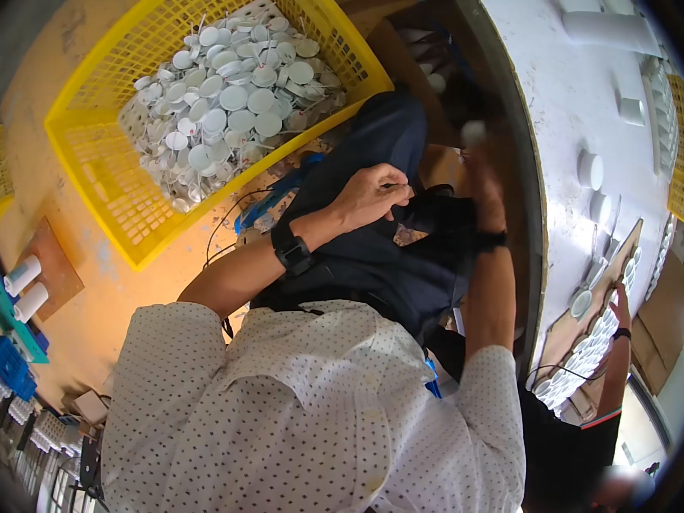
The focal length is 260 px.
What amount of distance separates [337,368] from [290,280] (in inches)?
5.90

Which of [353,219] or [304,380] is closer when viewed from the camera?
[304,380]

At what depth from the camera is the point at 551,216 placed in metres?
0.31

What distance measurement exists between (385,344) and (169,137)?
756 millimetres

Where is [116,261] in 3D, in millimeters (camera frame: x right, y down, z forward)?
(-1091, 32, 928)

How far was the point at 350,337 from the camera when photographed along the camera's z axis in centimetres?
29.1

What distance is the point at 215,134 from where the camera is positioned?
0.58 meters

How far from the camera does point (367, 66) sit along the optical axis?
1.559 feet

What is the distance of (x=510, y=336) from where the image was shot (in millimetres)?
309

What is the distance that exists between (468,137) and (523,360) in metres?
0.59

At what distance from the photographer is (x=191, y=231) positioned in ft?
3.10

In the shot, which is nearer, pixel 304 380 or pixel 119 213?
pixel 304 380

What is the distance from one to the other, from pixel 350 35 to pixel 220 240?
85.6cm

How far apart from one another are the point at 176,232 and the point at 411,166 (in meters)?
0.55

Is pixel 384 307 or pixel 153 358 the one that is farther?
pixel 384 307

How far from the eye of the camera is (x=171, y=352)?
7.44 inches

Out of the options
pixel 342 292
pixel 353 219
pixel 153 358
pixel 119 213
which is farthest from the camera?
pixel 119 213

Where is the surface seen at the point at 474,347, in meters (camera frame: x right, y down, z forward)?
(0.193, 0.130, 0.329)

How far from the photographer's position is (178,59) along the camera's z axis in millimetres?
552

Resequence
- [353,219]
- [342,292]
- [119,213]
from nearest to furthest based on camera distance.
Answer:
[353,219]
[342,292]
[119,213]

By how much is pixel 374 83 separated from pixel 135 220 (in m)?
0.76

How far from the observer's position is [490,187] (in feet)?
1.27

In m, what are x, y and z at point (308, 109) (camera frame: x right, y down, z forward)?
(-0.090, -0.427, 0.672)
